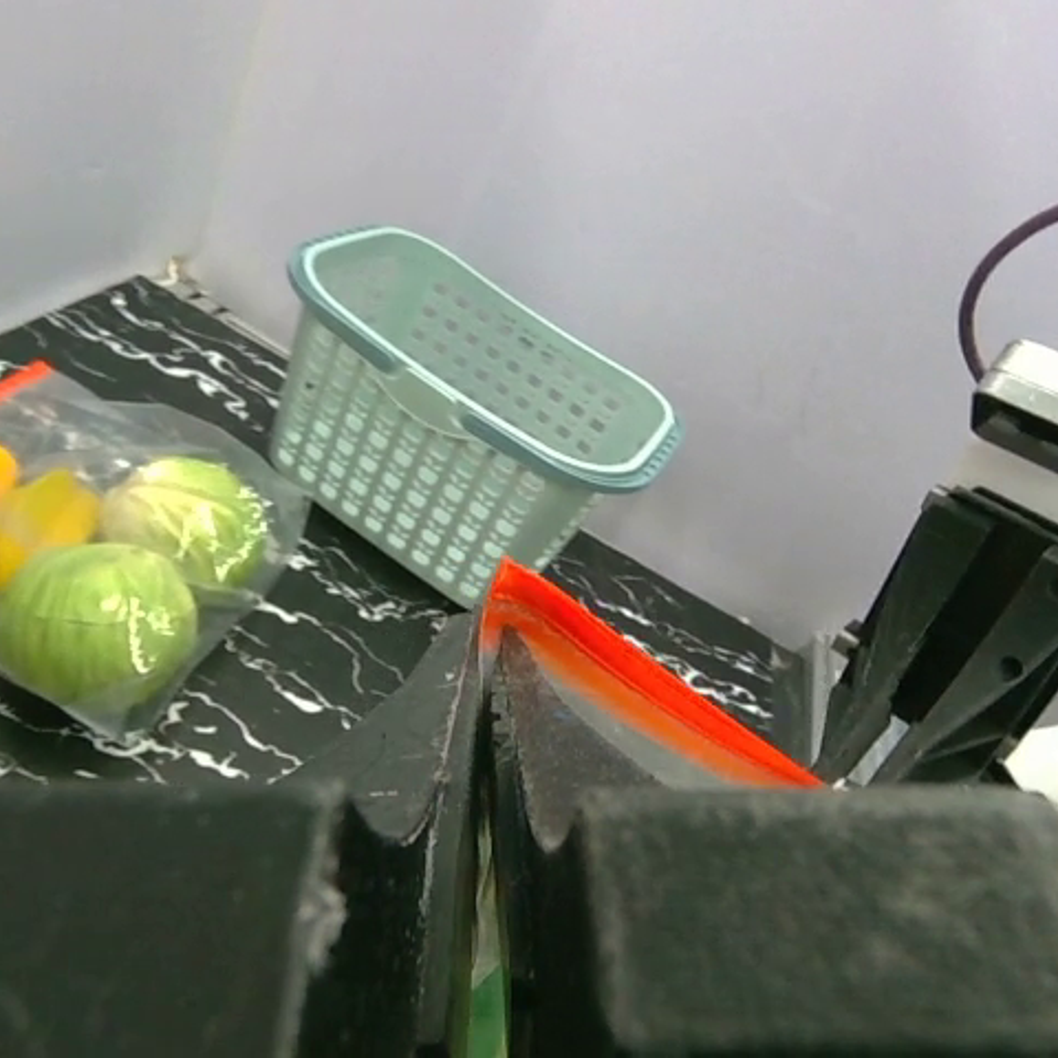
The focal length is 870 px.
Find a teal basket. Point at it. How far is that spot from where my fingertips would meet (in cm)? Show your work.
Where the fingertips would meet: at (483, 644), depth ≈ 14.9 cm
Teal basket: at (461, 430), depth ≈ 56.3 cm
Ahead = object depth - fingertip depth = 56.3 - 14.9 = 41.4 cm
Right of the fingertips ≈ -1.9 cm
Down from the fingertips ≈ -8.6 cm
Total distance = sqrt(ahead^2 + right^2 + down^2) = sqrt(41.4^2 + (-1.9)^2 + (-8.6)^2) = 42.3 cm
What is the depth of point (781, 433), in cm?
77.5
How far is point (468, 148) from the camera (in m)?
0.753
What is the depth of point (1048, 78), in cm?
59.5
